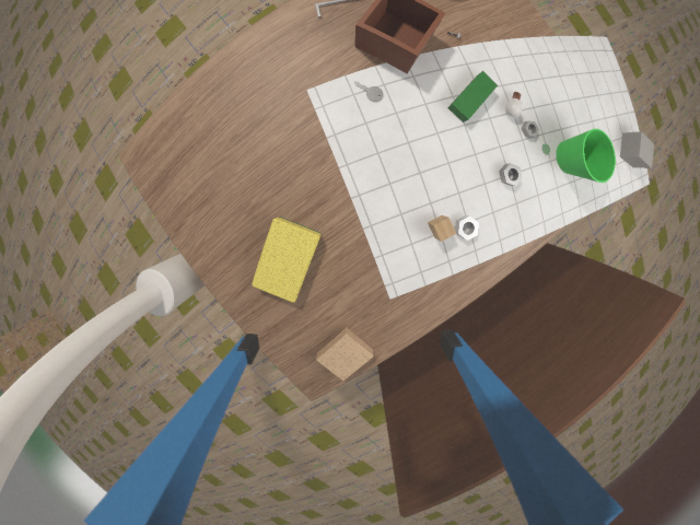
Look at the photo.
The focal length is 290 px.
Query: What's the range from the camera to the box at pixel (345,354)?
Result: 45.9 cm
Query: How distant is the nut at pixel (473,228) from the box at pixel (345,354)?
Result: 28.6 cm
Query: Does the block at pixel (442,228) or pixel (282,394) sit farther from the camera?
Result: pixel (282,394)
Query: Which lies at the greater depth: pixel (617,217) or the nut at pixel (473,228)?
Result: pixel (617,217)
Query: How far away does the sponge at pixel (286,258) sit from the point where this was shot?
Result: 41.1 cm
